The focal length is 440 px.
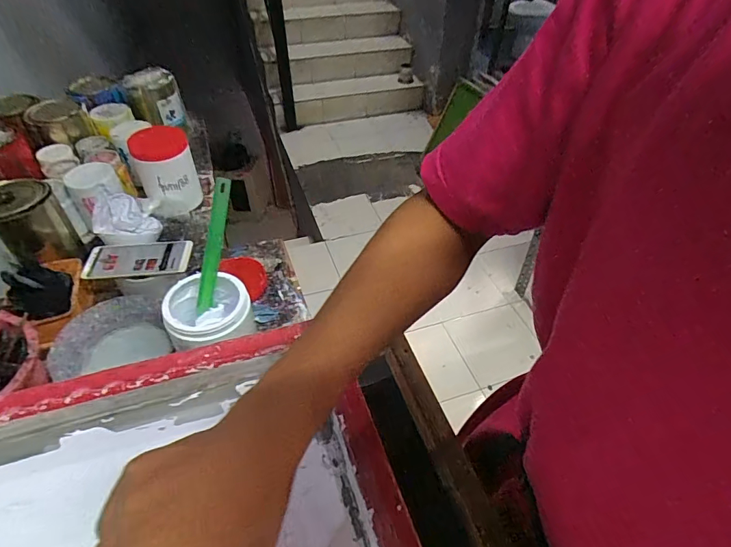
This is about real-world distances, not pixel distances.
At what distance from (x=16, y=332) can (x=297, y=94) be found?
238.5 cm

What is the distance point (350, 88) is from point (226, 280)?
2.355m

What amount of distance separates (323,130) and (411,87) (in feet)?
1.976

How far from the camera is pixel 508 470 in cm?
36.4

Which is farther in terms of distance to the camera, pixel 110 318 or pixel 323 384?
pixel 110 318

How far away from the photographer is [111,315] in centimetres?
62.0

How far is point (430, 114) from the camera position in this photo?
8.964 ft

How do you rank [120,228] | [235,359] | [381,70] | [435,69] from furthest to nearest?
[381,70] > [435,69] > [120,228] > [235,359]

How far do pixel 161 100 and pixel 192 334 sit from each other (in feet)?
2.386

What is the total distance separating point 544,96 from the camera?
0.243m

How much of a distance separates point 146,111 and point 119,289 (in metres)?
0.541

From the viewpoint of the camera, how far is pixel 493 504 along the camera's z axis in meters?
0.352

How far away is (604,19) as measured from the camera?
0.210 m

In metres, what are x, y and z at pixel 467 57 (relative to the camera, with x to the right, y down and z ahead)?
(0.519, -1.095, 2.208)

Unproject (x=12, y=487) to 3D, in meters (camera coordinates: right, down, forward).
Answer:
(-0.286, 0.174, 0.353)

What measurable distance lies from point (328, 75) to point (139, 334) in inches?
91.42

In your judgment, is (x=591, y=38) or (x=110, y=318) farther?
(x=110, y=318)

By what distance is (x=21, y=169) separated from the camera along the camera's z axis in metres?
0.812

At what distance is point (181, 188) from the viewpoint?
2.724 feet

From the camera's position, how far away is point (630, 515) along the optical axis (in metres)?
0.224

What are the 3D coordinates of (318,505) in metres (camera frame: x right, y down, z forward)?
(-0.038, 0.188, 0.351)

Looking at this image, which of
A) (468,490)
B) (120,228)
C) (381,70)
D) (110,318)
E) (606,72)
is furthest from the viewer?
(381,70)

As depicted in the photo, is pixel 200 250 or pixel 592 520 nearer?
pixel 592 520
